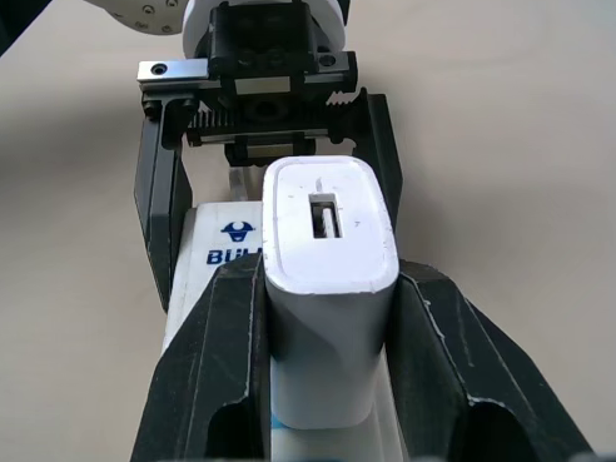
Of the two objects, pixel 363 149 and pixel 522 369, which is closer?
pixel 522 369

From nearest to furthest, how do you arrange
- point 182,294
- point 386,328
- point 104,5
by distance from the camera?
point 386,328, point 182,294, point 104,5

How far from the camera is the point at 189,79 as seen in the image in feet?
0.553

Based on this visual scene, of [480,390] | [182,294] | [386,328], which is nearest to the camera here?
[480,390]

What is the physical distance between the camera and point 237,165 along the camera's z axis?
8.07 inches

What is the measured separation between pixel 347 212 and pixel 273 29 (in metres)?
0.098

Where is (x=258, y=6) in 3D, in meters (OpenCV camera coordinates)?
(-0.017, -0.078, 0.168)

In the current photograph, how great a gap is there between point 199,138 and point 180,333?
0.428 ft

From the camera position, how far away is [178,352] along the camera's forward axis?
2.57 inches

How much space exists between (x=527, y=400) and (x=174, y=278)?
109 mm

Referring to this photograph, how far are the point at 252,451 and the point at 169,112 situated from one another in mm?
137

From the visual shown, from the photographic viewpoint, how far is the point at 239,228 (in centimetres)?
15.9

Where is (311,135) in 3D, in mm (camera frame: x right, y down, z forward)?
(1, -37, 194)

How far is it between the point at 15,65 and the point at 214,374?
1.092ft

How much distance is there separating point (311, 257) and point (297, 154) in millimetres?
121

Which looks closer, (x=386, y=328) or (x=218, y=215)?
(x=386, y=328)

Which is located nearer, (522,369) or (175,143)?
(522,369)

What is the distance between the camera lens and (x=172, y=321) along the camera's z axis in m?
0.136

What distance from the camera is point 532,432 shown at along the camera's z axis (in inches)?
2.32

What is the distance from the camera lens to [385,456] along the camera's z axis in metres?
0.111

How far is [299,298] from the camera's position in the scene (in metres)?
0.080

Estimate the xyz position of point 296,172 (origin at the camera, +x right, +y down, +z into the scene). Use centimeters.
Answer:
(-0.3, -1.2, 10.2)

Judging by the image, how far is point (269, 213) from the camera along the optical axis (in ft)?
0.305
